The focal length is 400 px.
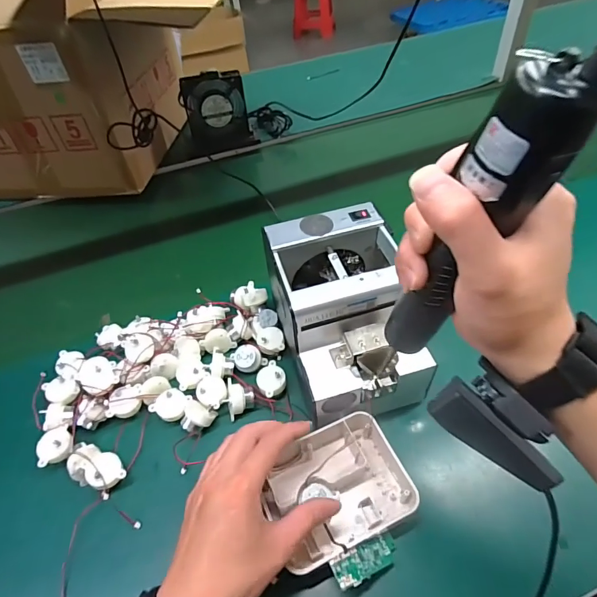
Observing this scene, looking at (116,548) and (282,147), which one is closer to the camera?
(116,548)

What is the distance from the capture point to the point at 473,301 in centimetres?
19.9

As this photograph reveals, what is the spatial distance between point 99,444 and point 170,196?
53.8 cm

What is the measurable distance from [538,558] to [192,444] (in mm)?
341

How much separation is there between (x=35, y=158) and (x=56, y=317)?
306 mm

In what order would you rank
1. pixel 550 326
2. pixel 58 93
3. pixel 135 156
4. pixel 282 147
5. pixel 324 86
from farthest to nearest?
pixel 324 86 > pixel 282 147 > pixel 135 156 > pixel 58 93 > pixel 550 326

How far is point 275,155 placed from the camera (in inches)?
34.20

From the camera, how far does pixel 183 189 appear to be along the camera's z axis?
834mm

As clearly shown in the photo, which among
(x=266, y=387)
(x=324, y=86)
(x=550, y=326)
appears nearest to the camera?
(x=550, y=326)

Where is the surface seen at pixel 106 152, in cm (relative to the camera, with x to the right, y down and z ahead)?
(-32.6, -24.7, 68.2)

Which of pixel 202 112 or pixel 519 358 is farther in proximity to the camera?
pixel 202 112

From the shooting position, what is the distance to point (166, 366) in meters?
0.465

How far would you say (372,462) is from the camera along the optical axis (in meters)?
0.401

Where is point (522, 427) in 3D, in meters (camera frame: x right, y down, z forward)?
(0.120, 0.069, 0.216)

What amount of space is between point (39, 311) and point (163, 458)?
54.1 cm

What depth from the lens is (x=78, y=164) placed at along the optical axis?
709 millimetres

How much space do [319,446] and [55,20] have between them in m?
0.648

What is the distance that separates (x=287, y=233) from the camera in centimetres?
41.3

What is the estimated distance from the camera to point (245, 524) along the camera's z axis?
0.285m

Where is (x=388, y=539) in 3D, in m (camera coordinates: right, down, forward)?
(0.080, 0.213, 0.356)

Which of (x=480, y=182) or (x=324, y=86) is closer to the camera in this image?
(x=480, y=182)

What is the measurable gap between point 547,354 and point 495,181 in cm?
9.8

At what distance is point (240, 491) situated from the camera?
29.1cm
